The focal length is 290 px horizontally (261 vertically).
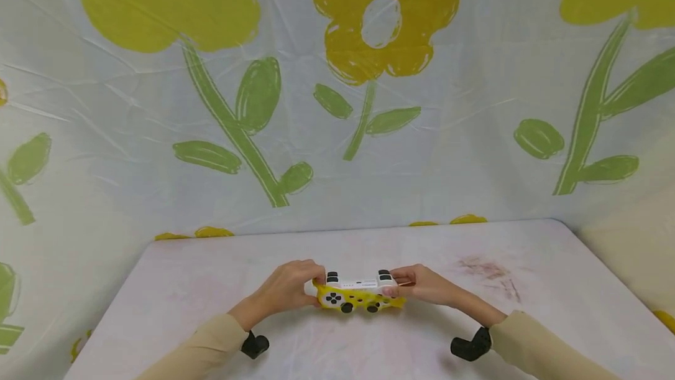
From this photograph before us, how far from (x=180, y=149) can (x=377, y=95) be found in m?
0.363

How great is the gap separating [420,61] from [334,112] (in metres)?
0.150

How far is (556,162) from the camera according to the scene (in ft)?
1.948

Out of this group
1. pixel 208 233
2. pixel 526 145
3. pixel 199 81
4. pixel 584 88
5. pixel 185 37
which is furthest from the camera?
pixel 208 233

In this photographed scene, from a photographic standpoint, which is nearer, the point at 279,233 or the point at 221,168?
the point at 221,168

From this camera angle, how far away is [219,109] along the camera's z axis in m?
0.487

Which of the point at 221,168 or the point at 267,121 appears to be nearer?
the point at 267,121

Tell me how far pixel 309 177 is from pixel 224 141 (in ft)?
0.566

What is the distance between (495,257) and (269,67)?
0.596 metres

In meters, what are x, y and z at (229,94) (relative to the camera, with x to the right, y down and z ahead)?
(-0.175, -0.169, 0.471)

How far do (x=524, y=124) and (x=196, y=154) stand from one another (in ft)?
1.962

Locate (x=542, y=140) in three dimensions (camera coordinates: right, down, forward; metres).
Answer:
(0.382, -0.101, 0.555)

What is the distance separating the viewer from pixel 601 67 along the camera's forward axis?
18.37 inches

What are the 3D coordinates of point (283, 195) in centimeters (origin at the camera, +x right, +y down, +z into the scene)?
(-11.7, 1.4, 62.1)

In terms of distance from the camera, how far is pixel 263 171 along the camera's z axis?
57.8 cm

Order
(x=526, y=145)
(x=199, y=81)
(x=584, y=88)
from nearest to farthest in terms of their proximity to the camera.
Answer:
1. (x=199, y=81)
2. (x=584, y=88)
3. (x=526, y=145)

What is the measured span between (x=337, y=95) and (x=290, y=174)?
0.649 feet

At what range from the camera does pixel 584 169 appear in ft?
1.948

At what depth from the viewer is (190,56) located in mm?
414

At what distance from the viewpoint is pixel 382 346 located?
475 mm

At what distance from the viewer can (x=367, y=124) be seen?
495 millimetres

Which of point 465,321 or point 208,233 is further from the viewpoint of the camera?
point 208,233

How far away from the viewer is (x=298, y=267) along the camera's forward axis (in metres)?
0.458
